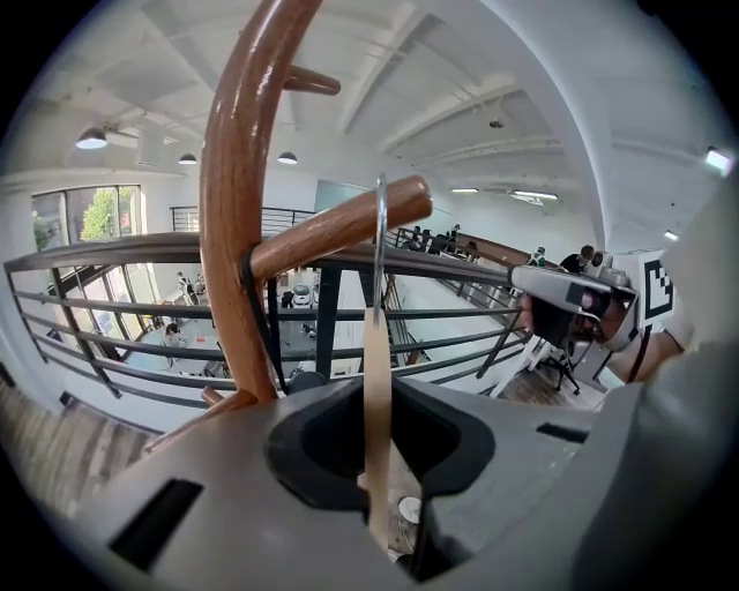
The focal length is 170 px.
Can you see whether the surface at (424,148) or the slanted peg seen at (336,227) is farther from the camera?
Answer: The surface at (424,148)
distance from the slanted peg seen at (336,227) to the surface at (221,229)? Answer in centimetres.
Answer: About 5 centimetres
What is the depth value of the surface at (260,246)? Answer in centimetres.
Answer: About 7 centimetres
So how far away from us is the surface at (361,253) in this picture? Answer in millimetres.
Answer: About 496 millimetres
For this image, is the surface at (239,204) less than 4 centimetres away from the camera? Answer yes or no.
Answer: No
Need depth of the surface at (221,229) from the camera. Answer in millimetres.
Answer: About 60 millimetres
